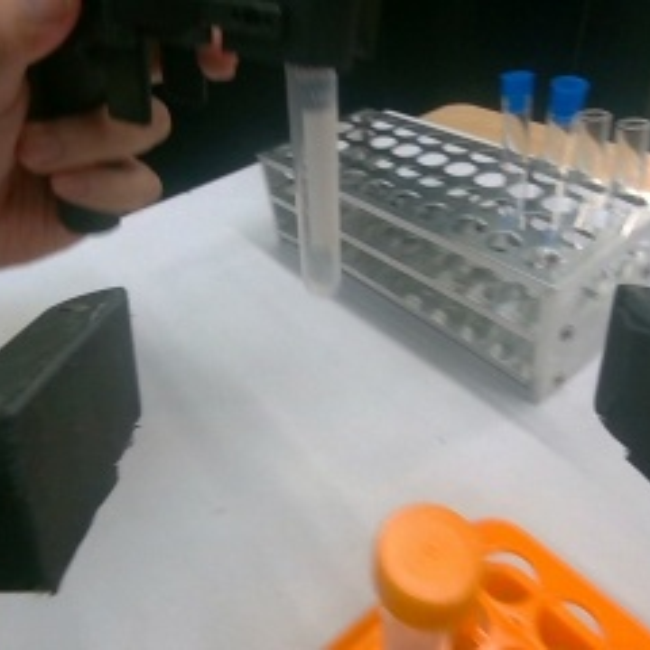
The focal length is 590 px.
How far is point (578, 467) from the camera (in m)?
0.269
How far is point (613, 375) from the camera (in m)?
0.091
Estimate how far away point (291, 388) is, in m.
0.333
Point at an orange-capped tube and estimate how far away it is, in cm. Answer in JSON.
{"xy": [429, 553], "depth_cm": 10.9}
